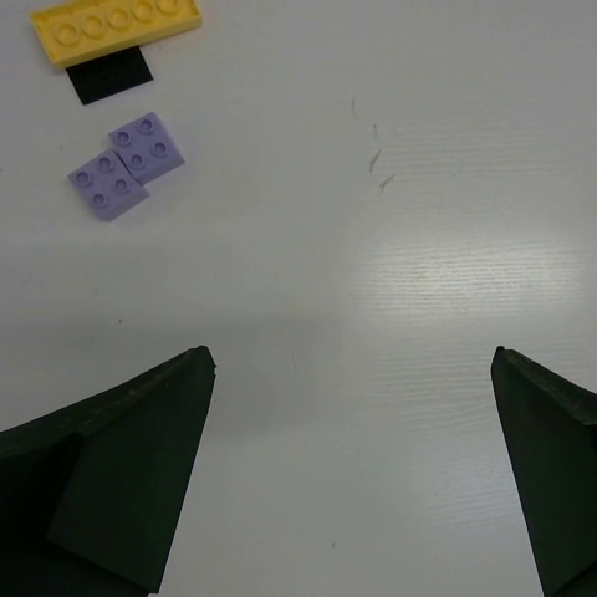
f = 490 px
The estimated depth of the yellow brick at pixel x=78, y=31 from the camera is 29.6 cm.
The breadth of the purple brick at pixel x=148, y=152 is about 3.2 cm.
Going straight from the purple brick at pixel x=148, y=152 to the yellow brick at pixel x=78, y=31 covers 8.4 cm.
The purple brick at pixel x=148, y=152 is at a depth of 30.1 cm.
